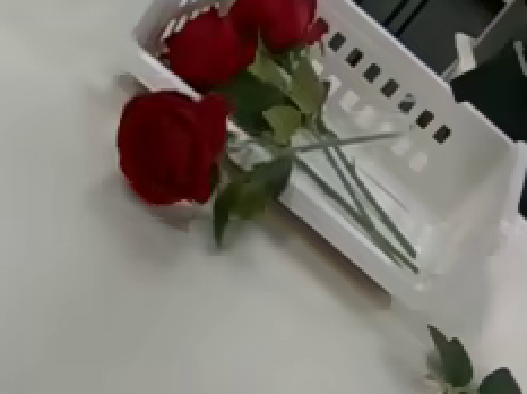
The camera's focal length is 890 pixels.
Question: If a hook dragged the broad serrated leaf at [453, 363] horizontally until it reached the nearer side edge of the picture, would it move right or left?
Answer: Right

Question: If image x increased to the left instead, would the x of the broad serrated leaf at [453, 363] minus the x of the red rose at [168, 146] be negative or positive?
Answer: Negative

